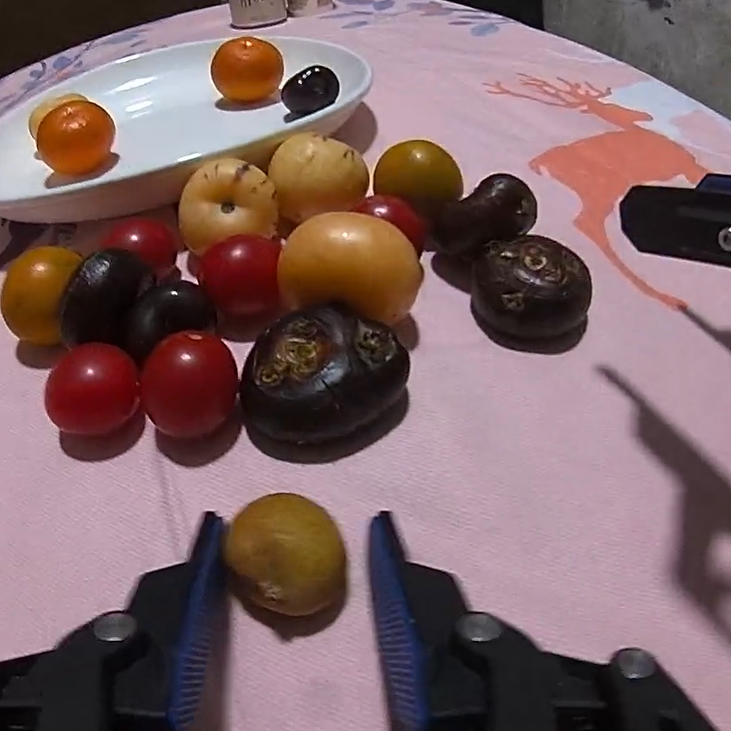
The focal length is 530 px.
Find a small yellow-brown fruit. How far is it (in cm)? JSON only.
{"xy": [286, 555], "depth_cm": 10.5}
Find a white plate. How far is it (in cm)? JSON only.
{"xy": [98, 199], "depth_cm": 19.7}
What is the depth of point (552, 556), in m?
0.117
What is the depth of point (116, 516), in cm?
14.0
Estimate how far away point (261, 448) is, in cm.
14.9
